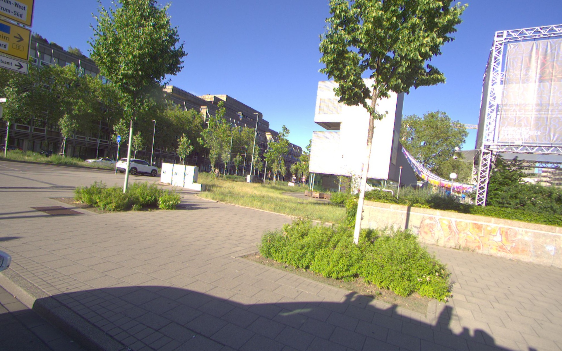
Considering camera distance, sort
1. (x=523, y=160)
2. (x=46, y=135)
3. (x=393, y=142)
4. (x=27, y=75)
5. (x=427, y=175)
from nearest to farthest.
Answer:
1. (x=27, y=75)
2. (x=523, y=160)
3. (x=427, y=175)
4. (x=393, y=142)
5. (x=46, y=135)

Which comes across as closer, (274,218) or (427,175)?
(274,218)

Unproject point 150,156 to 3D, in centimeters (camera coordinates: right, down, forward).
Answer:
(-3561, -708, 7768)

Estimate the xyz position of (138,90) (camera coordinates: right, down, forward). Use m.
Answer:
(-4.33, -2.69, 8.69)

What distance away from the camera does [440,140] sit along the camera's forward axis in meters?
64.2

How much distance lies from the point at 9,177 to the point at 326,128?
107ft

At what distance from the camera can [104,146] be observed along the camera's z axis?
6648 cm

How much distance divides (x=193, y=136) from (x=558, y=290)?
7991 centimetres

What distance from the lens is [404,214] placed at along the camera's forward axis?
837 centimetres

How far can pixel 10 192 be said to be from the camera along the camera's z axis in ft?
29.3

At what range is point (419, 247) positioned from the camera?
16.6ft

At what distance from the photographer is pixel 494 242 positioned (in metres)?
7.31

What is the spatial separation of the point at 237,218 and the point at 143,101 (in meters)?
4.49

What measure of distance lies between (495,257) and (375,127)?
16.5ft

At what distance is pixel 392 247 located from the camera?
5.06m

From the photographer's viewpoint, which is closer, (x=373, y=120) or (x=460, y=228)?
(x=373, y=120)

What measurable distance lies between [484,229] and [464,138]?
75.9 metres

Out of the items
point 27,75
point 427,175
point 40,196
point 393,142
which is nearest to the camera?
point 40,196

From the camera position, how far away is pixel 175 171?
19602 mm

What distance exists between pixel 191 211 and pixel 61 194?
4582 mm

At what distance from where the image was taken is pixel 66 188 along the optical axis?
440 inches

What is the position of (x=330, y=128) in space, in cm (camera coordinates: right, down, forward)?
(650, -708, 3898)

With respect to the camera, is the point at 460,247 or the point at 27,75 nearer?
the point at 460,247
